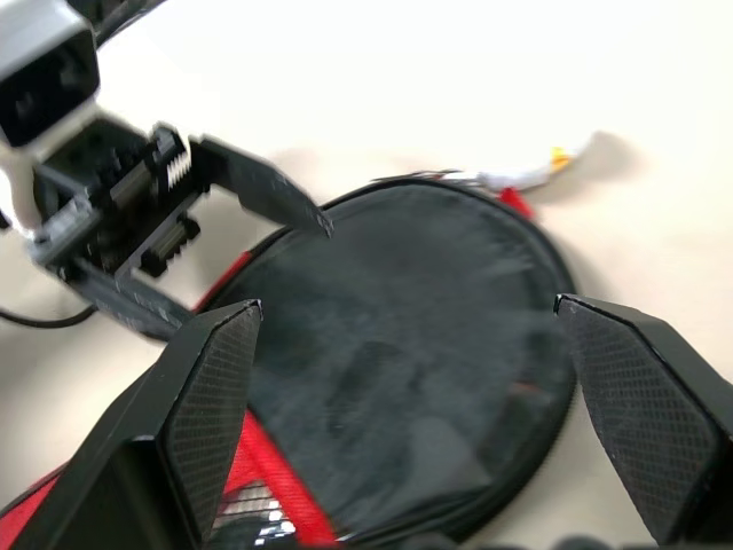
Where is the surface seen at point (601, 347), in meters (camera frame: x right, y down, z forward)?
(0.046, 0.014, 0.085)

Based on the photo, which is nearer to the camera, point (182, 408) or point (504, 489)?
point (182, 408)

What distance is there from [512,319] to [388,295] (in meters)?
0.056

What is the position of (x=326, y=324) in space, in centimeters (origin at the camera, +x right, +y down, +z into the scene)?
(-1.6, 2.3, 20.9)

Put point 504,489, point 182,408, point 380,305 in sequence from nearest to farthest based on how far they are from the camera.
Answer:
point 182,408
point 504,489
point 380,305

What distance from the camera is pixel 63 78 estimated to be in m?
0.150

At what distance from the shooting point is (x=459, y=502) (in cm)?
15.2

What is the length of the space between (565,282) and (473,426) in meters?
0.071

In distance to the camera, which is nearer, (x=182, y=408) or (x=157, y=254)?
(x=182, y=408)

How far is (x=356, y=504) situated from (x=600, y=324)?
11.5cm

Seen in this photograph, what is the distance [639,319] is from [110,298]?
161mm

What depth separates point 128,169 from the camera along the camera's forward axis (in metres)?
0.176

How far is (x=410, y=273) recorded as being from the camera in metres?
0.214

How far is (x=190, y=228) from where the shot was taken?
215 mm

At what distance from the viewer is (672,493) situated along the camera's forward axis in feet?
0.215

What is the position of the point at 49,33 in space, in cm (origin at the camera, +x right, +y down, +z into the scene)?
(-9.7, -7.5, 13.9)

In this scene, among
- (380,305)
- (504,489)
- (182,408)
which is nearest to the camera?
(182,408)

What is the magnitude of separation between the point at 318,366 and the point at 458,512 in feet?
0.264

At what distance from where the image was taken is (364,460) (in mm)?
170

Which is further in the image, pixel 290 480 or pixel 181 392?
pixel 290 480

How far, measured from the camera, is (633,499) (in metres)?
0.075

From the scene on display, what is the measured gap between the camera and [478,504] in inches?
5.90

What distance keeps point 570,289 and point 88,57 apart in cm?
19.9
